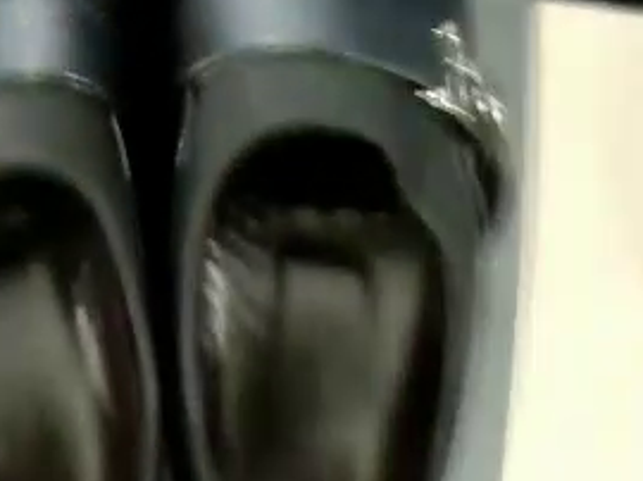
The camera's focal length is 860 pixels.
From the camera's point of view, how much farther is the spot at column 548, row 367 than the spot at column 360, row 105 in centimetres? A rough figure will do. Reply in plain English. Answer: 19 centimeters, approximately.
From the spot at column 610, row 327, how far is the spot at column 360, row 105 in centimetres? A rough figure will do. Reply in plain English. Answer: approx 24 centimeters
Could you check which is nearer to the camera, the spot at column 584, row 391 or the spot at column 358, row 82? Reply in plain English. Answer: It looks like the spot at column 358, row 82 is nearer.
Which is at a greater distance from the camera, the spot at column 491, row 379 or the spot at column 610, row 327? Reply in plain English. Answer: the spot at column 610, row 327
